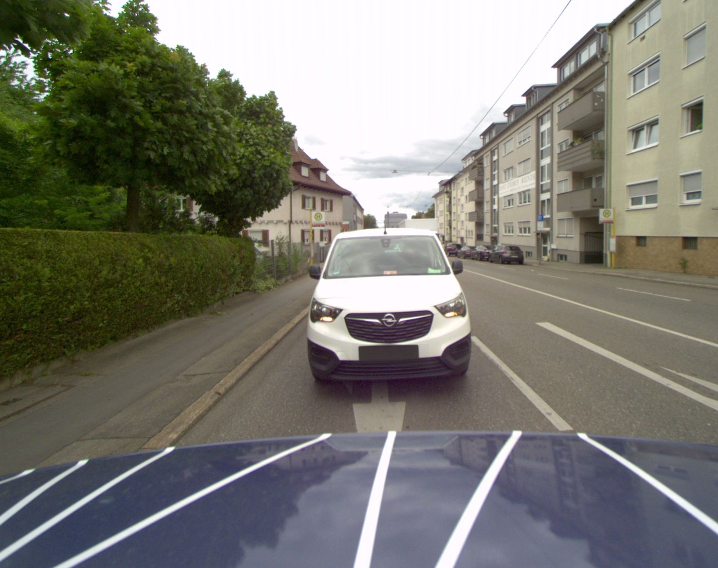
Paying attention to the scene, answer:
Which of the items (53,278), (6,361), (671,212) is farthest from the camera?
(671,212)

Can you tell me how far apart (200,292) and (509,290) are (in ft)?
29.8

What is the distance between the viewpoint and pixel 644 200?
1673 cm

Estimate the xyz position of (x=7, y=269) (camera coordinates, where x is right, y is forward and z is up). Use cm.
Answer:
(-346, 404, 17)

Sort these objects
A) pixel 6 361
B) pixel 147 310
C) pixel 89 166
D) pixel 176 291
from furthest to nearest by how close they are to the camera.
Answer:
pixel 176 291
pixel 147 310
pixel 89 166
pixel 6 361

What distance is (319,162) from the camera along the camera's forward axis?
3389cm

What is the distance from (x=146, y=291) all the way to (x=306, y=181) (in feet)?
84.8

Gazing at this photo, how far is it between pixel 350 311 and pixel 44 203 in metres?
9.18

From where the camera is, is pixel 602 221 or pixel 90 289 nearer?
pixel 90 289

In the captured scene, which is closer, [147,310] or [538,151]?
[147,310]

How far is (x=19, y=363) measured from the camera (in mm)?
4280

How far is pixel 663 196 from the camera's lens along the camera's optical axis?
15337 mm

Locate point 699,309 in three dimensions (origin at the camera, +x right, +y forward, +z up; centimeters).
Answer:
(807, 809, -60)

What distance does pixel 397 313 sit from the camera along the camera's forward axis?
3.72 metres

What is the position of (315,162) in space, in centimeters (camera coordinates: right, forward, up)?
(-392, 3415, 1139)

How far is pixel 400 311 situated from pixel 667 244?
1808cm

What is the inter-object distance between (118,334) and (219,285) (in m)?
3.08

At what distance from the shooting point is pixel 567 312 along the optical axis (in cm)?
819

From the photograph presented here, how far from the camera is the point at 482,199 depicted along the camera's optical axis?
45.1m

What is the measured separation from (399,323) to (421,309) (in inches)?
11.3

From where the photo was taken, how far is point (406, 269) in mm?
5636

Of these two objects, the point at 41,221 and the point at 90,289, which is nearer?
the point at 90,289

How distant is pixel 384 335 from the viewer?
3.49 meters
